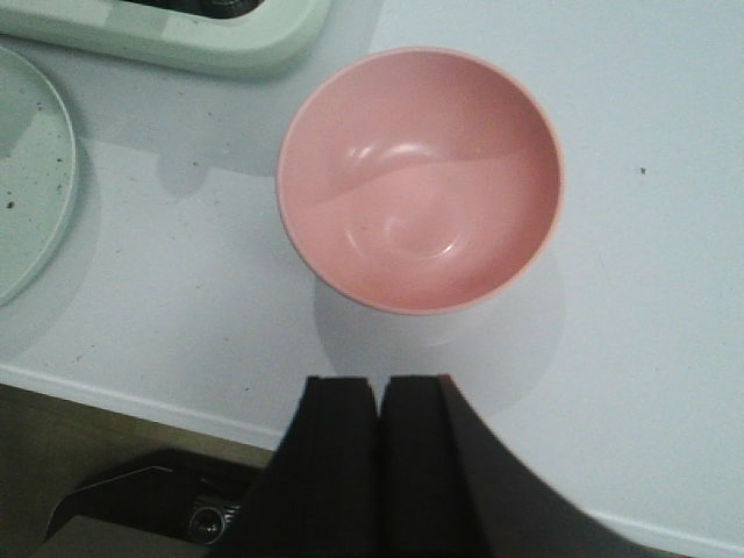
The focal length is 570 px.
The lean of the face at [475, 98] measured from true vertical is 23 deg.
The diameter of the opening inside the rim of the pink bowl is 13 centimeters.
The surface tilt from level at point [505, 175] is 49 deg.
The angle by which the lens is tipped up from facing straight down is 14 deg.
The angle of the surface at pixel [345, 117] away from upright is 33 deg.
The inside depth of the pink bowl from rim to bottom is 5 centimeters.
